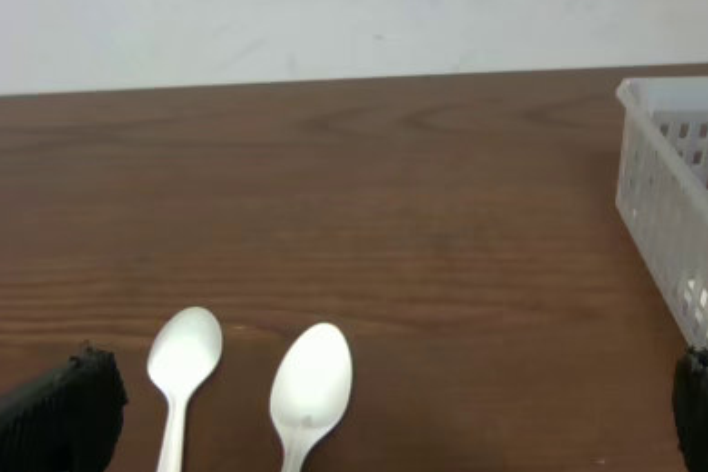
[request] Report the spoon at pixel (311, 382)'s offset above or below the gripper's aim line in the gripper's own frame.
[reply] Down: 14.2 cm
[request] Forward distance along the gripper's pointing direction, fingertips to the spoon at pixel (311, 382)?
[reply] About 13.9 cm
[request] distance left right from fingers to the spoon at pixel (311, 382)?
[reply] Left: 3.8 cm
